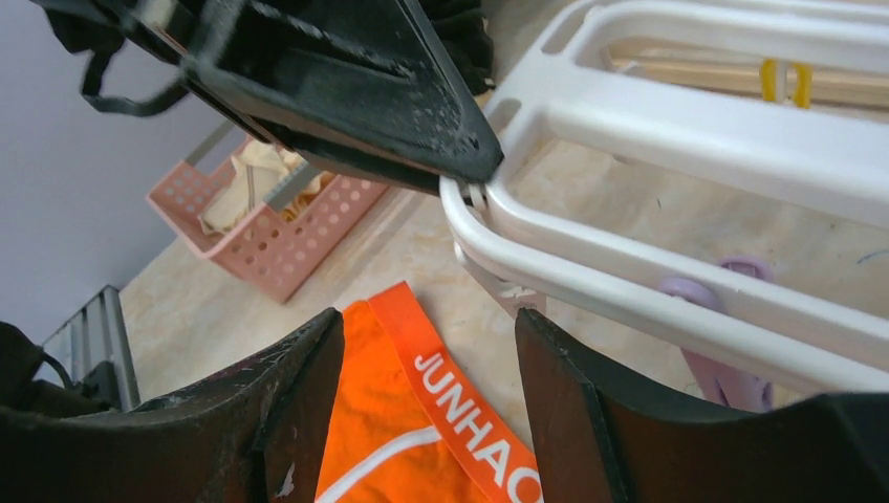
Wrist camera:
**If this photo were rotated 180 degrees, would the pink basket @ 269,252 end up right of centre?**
yes

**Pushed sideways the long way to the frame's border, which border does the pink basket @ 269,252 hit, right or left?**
right

